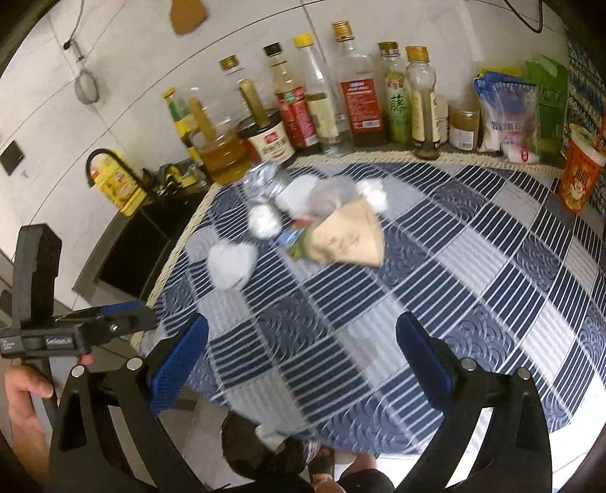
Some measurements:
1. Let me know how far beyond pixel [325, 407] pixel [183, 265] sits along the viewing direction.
Roughly 0.192 meters.
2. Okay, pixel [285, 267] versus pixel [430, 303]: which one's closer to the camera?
Pixel [430, 303].
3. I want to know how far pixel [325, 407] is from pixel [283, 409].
Roughly 0.045 meters.
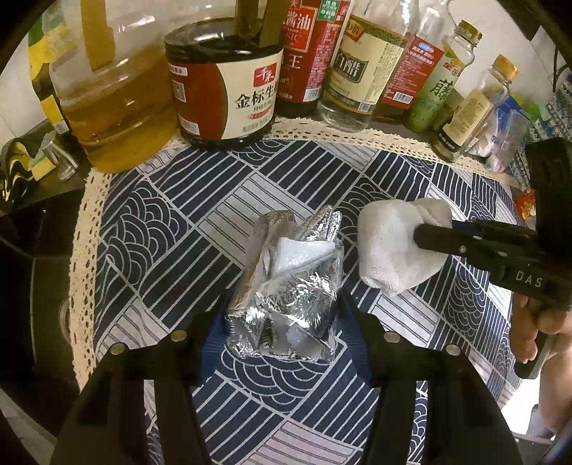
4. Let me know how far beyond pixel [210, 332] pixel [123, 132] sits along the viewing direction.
Roughly 0.065 meters.
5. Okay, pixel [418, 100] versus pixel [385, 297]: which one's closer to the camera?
Pixel [385, 297].
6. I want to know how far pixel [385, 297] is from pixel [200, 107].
Roughly 0.219 meters.
